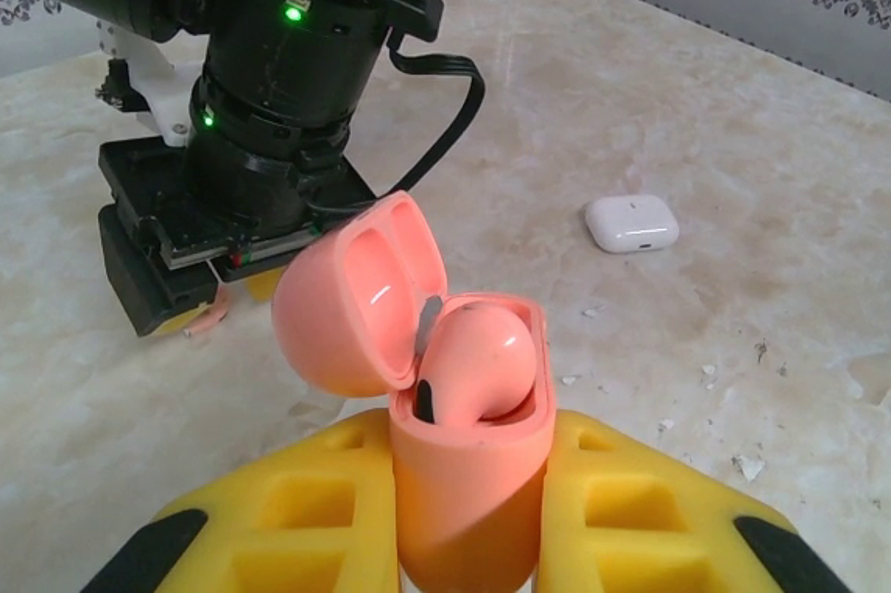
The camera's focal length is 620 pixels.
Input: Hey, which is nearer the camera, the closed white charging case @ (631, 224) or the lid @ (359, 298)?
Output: lid
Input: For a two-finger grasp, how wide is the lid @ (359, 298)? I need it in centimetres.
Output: 2.7
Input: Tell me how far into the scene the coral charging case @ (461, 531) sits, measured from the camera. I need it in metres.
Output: 0.070
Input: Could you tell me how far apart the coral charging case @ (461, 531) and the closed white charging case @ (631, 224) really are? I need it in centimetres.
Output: 35.2
